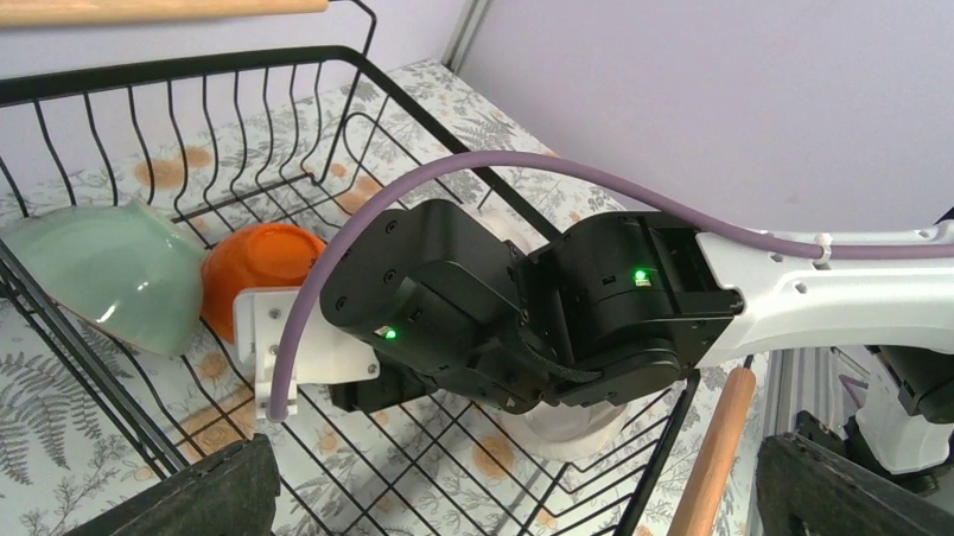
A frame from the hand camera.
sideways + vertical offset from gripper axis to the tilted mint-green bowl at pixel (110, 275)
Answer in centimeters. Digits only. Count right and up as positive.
-23.0, -5.0
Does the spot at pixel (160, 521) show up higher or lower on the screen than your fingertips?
lower
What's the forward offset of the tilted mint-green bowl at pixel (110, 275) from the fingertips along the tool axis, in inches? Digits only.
7.5
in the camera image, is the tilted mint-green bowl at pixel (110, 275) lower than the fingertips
no
